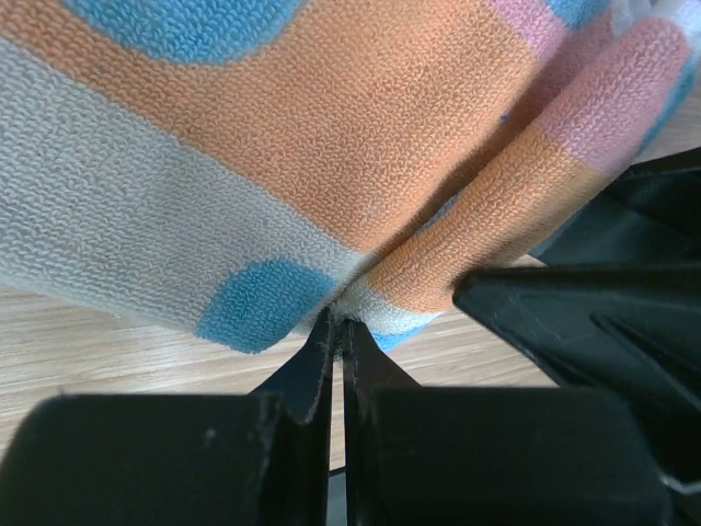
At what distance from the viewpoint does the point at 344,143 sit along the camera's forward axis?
4.08 inches

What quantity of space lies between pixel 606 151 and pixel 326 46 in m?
0.075

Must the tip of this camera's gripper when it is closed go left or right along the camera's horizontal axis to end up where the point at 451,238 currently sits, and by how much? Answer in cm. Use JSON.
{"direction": "right", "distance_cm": 3.1}

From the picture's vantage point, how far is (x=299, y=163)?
0.102 meters

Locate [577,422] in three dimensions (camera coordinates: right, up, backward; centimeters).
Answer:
(1.7, -1.2, -3.3)

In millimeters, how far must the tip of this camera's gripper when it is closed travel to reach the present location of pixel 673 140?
162

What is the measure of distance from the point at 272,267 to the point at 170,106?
0.146ft

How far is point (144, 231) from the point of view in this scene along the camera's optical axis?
0.299 ft

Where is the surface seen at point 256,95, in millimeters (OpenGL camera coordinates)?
(-20, 36, -90)

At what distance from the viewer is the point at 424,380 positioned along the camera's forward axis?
236mm

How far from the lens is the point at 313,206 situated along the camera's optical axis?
10.9 centimetres

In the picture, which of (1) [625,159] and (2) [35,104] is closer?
(2) [35,104]

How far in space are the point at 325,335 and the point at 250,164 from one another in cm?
4.7

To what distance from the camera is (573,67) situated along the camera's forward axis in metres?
0.117

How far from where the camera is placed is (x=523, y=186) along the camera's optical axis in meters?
0.114

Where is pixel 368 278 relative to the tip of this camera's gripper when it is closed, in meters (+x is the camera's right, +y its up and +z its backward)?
(0.008, 0.014, 0.020)

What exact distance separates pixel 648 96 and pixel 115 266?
0.425 ft

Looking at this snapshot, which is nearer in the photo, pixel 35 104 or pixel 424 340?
pixel 35 104

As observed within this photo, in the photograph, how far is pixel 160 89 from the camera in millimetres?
81

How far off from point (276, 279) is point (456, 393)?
8.4cm

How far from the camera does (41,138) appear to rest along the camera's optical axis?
0.075m

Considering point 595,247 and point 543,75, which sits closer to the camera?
point 543,75

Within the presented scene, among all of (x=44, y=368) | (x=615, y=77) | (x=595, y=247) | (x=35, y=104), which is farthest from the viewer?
(x=595, y=247)

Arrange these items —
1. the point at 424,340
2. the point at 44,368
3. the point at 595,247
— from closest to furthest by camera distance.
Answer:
the point at 44,368 < the point at 595,247 < the point at 424,340

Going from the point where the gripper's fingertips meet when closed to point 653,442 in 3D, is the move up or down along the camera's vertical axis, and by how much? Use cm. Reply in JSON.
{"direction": "down", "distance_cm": 3.0}

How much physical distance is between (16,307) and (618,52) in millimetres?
163

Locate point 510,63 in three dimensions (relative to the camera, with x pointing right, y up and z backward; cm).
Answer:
(3.9, 5.0, -10.5)
